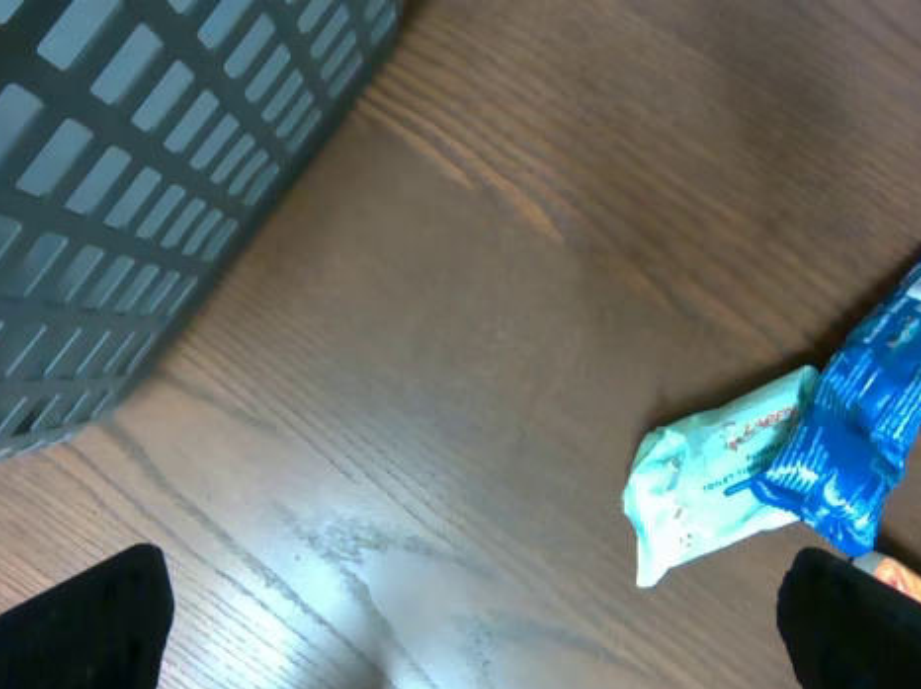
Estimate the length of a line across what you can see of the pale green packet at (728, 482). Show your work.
Actual size ≈ 6.5 cm
Opposite edges: (699, 413), (750, 533)
Size in the image = sqrt((750 - 699)^2 + (533 - 413)^2) = 130 px
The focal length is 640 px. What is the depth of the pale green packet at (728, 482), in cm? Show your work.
Distance from the camera = focal length * actual size / size in the image = 640 * 6.5 / 130 = 32.0 cm
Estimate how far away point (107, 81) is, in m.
0.19
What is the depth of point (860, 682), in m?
0.08
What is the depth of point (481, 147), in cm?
37.9
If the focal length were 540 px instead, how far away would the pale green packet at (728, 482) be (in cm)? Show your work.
Distance from the camera = focal length * actual size / size in the image = 540 * 6.5 / 130 = 27.0 cm
